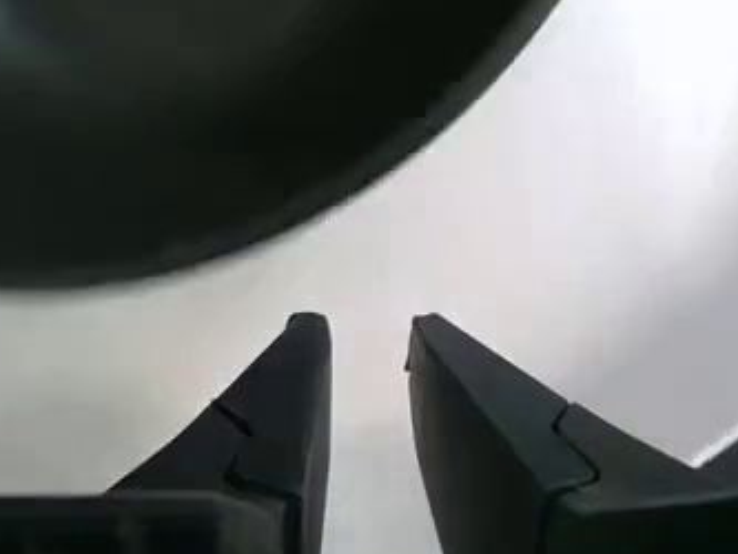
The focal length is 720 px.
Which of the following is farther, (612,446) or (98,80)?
(98,80)

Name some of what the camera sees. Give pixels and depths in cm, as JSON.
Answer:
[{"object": "plate", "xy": [719, 233], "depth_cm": 14.5}, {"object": "bowl", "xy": [100, 34], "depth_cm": 16.8}]

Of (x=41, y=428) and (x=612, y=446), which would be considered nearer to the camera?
(x=612, y=446)

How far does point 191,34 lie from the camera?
0.166 m

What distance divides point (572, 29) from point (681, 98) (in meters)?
0.025

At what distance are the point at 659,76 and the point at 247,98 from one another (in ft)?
0.292

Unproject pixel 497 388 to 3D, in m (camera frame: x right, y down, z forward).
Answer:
(0.014, 0.012, 0.082)

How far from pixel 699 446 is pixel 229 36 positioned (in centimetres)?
13.3

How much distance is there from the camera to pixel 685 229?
0.479 ft

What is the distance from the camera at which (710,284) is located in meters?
0.145

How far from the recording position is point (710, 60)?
14.5cm

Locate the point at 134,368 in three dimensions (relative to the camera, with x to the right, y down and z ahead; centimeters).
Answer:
(-5.6, 2.2, 16.8)

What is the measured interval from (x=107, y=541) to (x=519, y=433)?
47mm

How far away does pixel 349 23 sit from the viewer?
0.162 meters

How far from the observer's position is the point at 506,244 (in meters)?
0.150

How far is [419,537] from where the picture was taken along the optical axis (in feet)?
0.498

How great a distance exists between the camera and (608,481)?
0.209 feet
